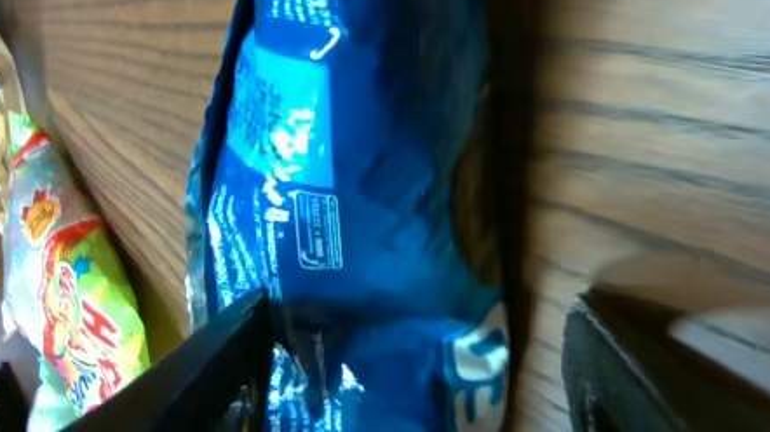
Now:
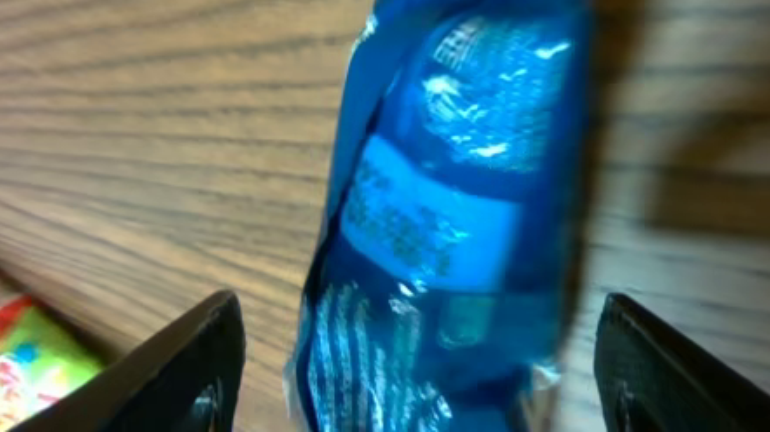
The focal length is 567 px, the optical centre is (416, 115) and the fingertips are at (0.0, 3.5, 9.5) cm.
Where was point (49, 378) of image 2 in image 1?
[93, 292]
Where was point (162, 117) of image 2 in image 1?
[204, 80]
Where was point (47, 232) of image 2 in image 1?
[121, 166]
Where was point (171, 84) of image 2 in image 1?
[213, 52]
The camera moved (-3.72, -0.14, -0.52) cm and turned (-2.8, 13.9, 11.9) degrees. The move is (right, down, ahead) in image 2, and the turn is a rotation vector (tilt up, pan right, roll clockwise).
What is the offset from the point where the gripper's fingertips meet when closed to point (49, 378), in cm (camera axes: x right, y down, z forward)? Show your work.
Same point in image 1: (93, 292)
Lens distortion: small
Without the rotation = (93, 292) rotated by (2.8, -13.9, -11.9) degrees = (-61, 380)
Disparity in x = -61 − 49 = -110 px
Pixels from centre = -61 − 416 = -477 px
Depth = (focal length × move right − pixels from centre × move ahead) / disparity = (567 × (-3.72) − (-477) × (-0.52)) / (-110) = (-2109.24 − 248.04) / (-110) = -2357.28 / (-110) = 21.4 cm
Right of the camera ≈ -14.0 cm
Down from the camera ≈ 10.1 cm
Offset = (right, down, depth) − fingertips = (-14.0, 10.1, 21.4) − (0.0, 3.5, 9.5) = (-14.0, 6.6, 11.9) cm
Is that point where the fingertips would close? no
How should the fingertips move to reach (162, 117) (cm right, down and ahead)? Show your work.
Same point in image 1: (204, 80)
Lens distortion: small
Without the rotation = (204, 80) rotated by (2.8, -13.9, -11.9) degrees = (22, 112)
Disparity in x = 22 − 162 = -140 px
Pixels from centre = 22 − 416 = -394 px
Depth = (focal length × move right − pixels from centre × move ahead) / disparity = (567 × (-3.72) − (-394) × (-0.52)) / (-140) = (-2109.24 − 204.88) / (-140) = -2314.12 / (-140) = 16.5 cm
Right of the camera = (x − centre x) × depth / focal length = (162 − 416) × 16.5 / 567 = -7.4 cm
Down from the camera = (y − centre y) × depth / focal length = (117 − 115) × 16.5 / 567 = 0.1 cm
Offset = (right, down, depth) − fingertips = (-7.4, 0.1, 16.5) − (0.0, 3.5, 9.5) = (-7.4, -3.4, 7.0) cm
Is that point where the fingertips would close? no
